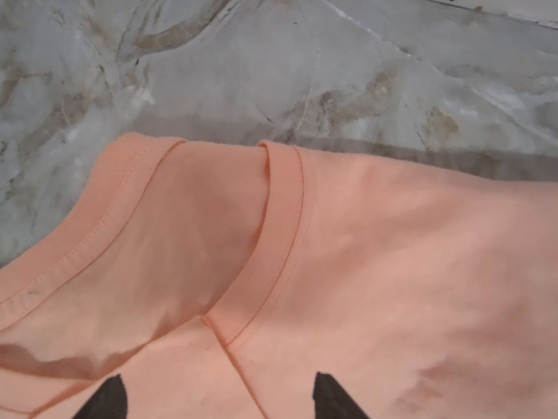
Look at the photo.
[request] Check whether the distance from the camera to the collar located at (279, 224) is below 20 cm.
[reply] yep
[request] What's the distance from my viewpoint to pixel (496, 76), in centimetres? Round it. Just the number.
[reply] 21
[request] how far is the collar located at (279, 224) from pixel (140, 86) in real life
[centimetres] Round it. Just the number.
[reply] 10
